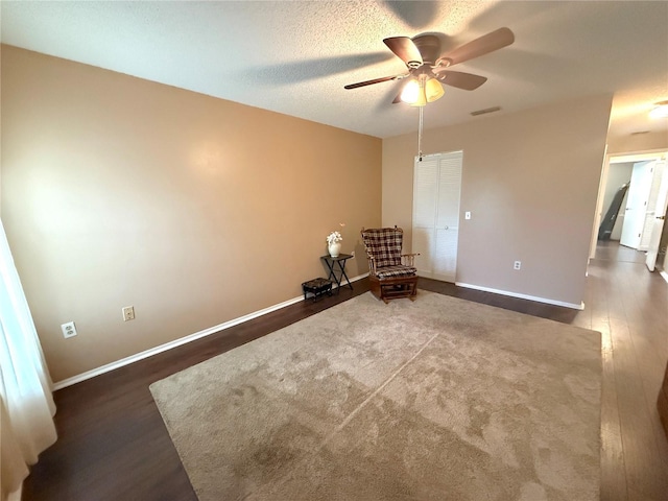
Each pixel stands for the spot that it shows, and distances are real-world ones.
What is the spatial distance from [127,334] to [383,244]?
320cm

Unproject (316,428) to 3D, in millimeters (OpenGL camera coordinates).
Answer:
(-108, -1113, -1646)

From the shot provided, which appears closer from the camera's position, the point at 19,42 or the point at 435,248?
the point at 19,42

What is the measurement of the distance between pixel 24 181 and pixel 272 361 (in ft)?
7.34

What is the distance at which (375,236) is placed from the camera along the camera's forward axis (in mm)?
3967

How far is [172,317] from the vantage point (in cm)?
260

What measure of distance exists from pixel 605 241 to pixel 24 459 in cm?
1144

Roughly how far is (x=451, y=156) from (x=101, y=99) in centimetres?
410

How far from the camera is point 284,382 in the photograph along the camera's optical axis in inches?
81.5

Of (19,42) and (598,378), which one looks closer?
(19,42)

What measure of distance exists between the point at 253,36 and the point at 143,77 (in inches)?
47.5

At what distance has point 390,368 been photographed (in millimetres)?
2188

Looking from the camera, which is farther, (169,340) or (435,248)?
(435,248)

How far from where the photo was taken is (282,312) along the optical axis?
337 centimetres

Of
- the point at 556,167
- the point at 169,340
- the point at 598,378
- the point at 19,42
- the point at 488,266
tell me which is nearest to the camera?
the point at 19,42

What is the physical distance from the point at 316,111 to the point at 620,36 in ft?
8.40

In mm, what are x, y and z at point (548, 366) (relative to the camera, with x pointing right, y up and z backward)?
(1748, -948, -2145)

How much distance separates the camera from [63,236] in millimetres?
2000

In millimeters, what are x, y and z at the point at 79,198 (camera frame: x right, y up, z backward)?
(-1969, 400, -2039)

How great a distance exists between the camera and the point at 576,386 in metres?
1.92

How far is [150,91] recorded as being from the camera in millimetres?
2271

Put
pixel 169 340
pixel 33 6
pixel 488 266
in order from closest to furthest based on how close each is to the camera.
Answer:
pixel 33 6
pixel 169 340
pixel 488 266

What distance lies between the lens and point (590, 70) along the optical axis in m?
2.22
